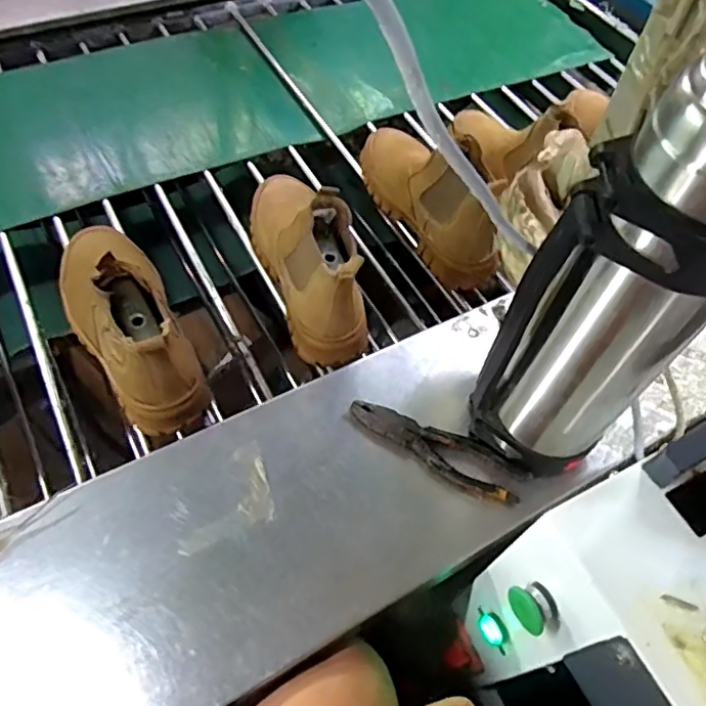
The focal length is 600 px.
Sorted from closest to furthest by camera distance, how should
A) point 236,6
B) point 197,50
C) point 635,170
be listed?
point 635,170
point 197,50
point 236,6

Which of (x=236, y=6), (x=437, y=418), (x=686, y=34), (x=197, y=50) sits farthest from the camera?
(x=236, y=6)

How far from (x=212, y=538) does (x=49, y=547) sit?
145 mm

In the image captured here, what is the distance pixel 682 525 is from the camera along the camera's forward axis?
1.470 ft

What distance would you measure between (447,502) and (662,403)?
0.958 feet

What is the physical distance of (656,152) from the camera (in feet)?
1.160

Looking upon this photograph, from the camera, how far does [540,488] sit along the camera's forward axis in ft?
1.996

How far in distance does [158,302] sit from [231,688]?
355mm

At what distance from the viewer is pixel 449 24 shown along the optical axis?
1.328 metres

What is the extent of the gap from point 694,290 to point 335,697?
0.420m

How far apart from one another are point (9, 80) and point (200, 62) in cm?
31.5

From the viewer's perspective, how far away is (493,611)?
1.954 ft

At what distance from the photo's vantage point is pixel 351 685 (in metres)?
0.510

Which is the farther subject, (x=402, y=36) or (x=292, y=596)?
(x=292, y=596)

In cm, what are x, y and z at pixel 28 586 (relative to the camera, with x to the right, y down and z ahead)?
(-28.4, 20.5, 52.3)

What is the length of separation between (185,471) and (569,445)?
377 mm

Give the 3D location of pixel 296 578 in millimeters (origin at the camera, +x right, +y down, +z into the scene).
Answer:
(-51, 204, 542)

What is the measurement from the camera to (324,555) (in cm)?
55.3

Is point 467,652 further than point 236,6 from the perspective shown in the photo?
No

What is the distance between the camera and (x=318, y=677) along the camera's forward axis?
1.692 feet

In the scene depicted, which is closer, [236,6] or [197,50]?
[197,50]

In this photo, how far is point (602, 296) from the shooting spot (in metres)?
0.442

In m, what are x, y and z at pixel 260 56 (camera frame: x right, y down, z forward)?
(-0.174, -0.557, 1.125)
